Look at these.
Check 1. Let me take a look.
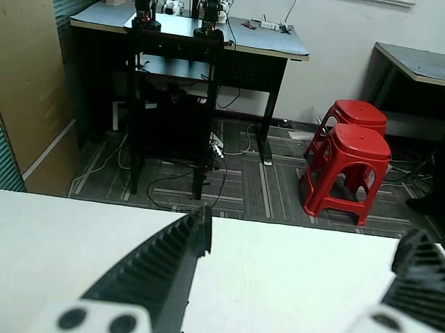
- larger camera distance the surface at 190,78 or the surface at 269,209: the surface at 269,209
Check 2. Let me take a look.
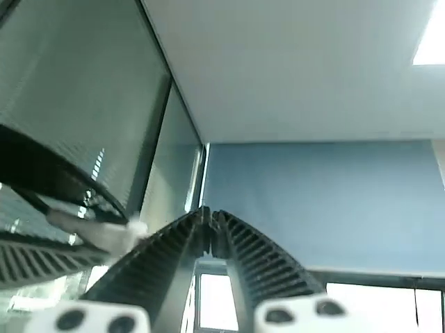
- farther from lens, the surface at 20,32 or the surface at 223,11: the surface at 223,11
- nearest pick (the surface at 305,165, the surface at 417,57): the surface at 417,57
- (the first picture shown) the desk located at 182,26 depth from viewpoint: 1.27 metres
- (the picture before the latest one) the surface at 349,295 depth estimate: 0.50 metres
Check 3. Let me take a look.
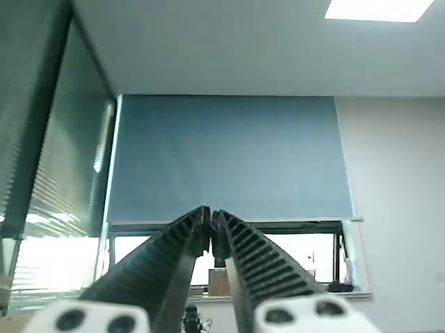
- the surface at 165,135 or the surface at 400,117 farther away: the surface at 400,117
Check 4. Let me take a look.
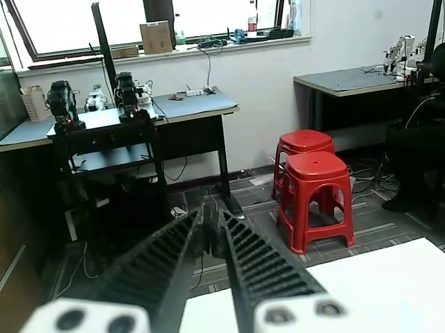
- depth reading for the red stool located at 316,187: 1.54 metres
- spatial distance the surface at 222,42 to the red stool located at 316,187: 1.17 metres
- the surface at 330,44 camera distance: 2.22 metres
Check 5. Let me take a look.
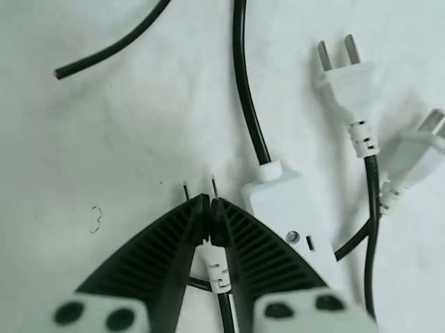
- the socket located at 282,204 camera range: 0.13 metres
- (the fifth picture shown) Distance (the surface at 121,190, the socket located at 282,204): 0.07 metres
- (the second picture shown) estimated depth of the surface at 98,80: 1.23 metres
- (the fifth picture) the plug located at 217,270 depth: 0.15 metres
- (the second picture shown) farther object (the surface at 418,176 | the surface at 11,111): the surface at 418,176
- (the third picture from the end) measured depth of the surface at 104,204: 2.10 metres
